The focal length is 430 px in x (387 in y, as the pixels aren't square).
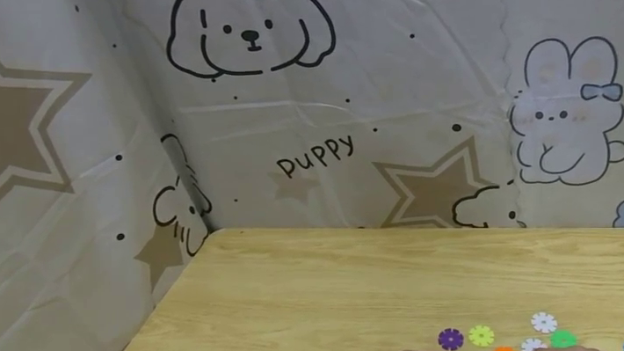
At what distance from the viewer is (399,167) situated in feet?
2.176

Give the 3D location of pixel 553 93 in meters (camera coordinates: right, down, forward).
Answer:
(0.327, -0.126, 0.536)

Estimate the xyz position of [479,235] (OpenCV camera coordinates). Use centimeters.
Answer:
(27.5, 11.3, 68.3)

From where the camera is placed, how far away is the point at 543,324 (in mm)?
516

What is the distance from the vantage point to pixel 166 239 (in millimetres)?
733

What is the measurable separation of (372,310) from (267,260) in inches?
8.67

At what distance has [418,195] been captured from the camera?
69.0 cm

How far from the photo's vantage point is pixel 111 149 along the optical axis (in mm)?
633

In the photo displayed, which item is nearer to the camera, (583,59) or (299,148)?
(583,59)

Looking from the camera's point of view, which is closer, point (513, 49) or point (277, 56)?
point (513, 49)

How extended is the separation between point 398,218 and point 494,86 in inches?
11.87

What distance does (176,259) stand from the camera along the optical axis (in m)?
0.766

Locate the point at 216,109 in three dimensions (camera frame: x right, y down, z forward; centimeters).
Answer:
(-13.9, -11.2, 69.8)

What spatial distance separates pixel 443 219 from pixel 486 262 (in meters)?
0.109

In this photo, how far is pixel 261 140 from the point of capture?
723 millimetres

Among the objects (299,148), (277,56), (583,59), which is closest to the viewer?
(583,59)

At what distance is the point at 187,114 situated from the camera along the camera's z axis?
28.24 inches

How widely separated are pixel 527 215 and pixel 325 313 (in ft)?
1.180

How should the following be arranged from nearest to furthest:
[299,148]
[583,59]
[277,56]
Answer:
[583,59] → [277,56] → [299,148]

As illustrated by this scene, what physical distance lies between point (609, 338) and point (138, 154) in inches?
26.69

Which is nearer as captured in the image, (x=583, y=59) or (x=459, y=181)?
(x=583, y=59)

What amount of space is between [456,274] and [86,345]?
1.601ft

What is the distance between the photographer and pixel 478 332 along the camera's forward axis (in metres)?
0.538
